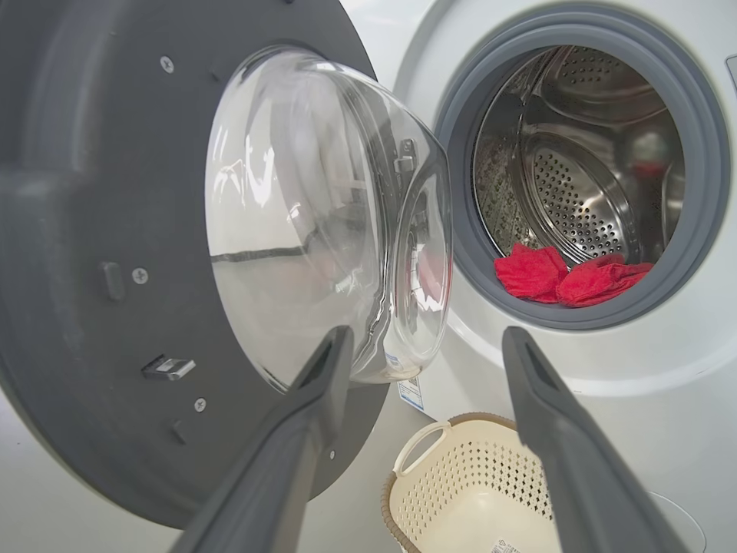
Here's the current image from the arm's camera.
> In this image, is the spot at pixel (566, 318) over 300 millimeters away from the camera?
yep
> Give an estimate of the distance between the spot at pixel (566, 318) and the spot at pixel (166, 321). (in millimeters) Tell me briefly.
Around 397 millimeters.
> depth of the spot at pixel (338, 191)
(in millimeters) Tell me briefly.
About 251 millimeters.
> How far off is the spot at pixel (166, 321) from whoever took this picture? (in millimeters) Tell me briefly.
It's about 186 millimeters away.
